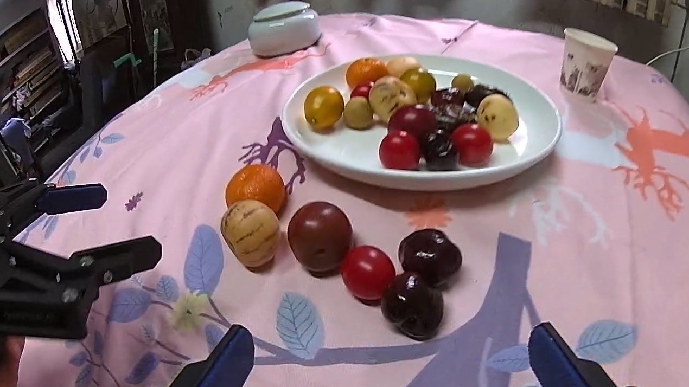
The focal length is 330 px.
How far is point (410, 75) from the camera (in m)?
0.309
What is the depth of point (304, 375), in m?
0.155
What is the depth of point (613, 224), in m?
0.210
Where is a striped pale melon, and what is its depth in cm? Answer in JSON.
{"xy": [248, 227], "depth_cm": 18.3}
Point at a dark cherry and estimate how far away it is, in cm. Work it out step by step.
Position in the image: (411, 305)
Endpoints: (388, 285), (439, 325)
Apparent size = sqrt((439 - 388)^2 + (325 - 285)^2) = 65 px
Real size ≈ 3.2 cm
Distance from the camera = focal length * real size / apparent size = 330 * 3.2 / 65 = 16.2 cm
